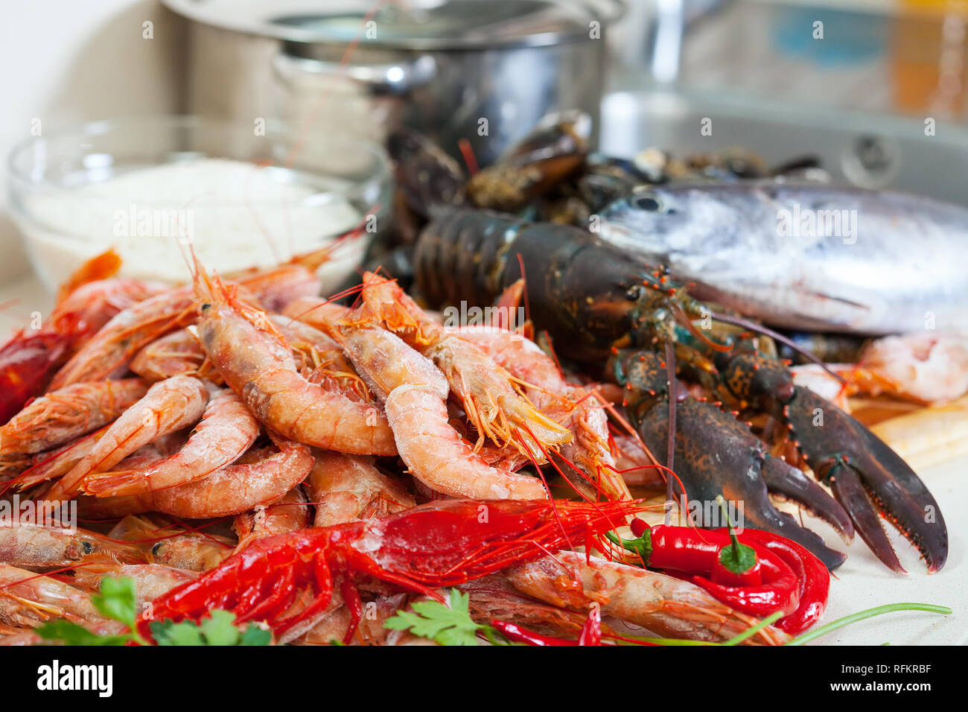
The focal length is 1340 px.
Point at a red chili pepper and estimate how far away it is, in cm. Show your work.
Pixel: (706, 561)
Endpoints: (610, 538), (799, 599)
Span in the image = sqrt((799 - 610)**2 + (599 - 538)**2) = 199 px
Real span ~ 7.7 cm
Distance from the camera = focal length * real span / span in the image = 1340 * 7.7 / 199 = 51.8 cm
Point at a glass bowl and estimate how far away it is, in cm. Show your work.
Pixel: (196, 195)
Endpoints: (10, 197), (391, 192)
Span in the image = sqrt((391 - 10)**2 + (197 - 192)**2) = 381 px
Real span ~ 21.3 cm
Distance from the camera = focal length * real span / span in the image = 1340 * 21.3 / 381 = 74.9 cm
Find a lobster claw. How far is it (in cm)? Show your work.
Pixel: (739, 474)
Endpoints: (647, 412), (844, 556)
Span in the image = sqrt((844 - 647)**2 + (556 - 412)**2) = 244 px
Real span ~ 10.3 cm
Distance from the camera = focal length * real span / span in the image = 1340 * 10.3 / 244 = 56.6 cm
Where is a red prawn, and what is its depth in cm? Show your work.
Pixel: (386, 558)
Endpoints: (141, 616), (641, 504)
Span in the image = sqrt((641 - 141)**2 + (616 - 504)**2) = 512 px
Real span ~ 19.0 cm
Distance from the camera = focal length * real span / span in the image = 1340 * 19.0 / 512 = 49.7 cm
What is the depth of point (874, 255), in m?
0.69
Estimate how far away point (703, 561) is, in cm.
52.1
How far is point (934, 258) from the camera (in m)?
0.70
